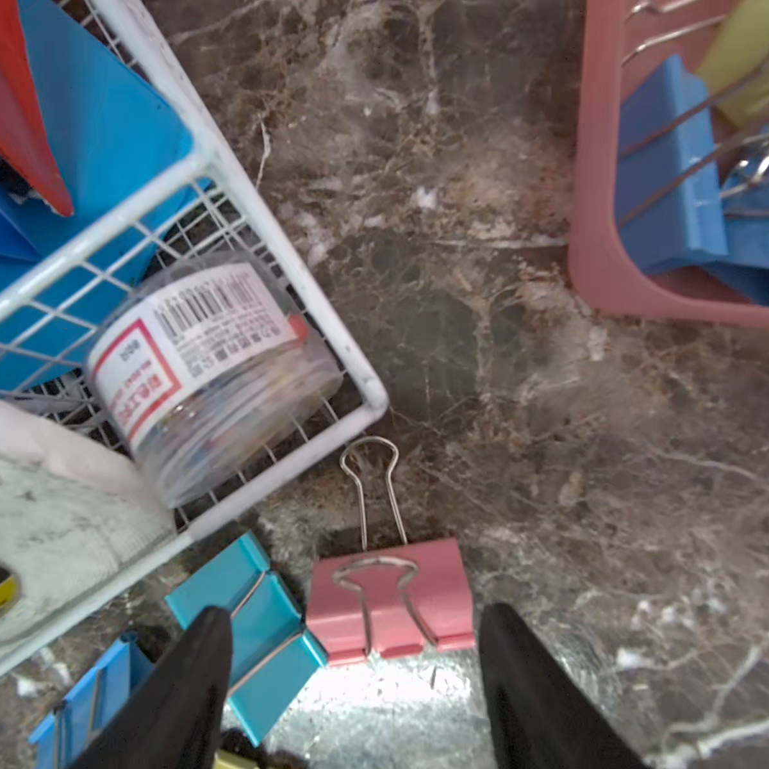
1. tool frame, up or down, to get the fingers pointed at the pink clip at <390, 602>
In the gripper's frame, the vertical direction toward the pink clip at <390, 602> is down.
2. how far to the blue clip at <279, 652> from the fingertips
Measured from the fingertips, the blue clip at <279, 652> is 6.4cm away.
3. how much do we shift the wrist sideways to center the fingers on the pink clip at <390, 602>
The left/right gap between the gripper fingers and the pink clip at <390, 602> measures 1.2cm right.
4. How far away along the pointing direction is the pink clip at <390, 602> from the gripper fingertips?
For the fingertips to be even with the pink clip at <390, 602>, the arm must advance 2.9cm.
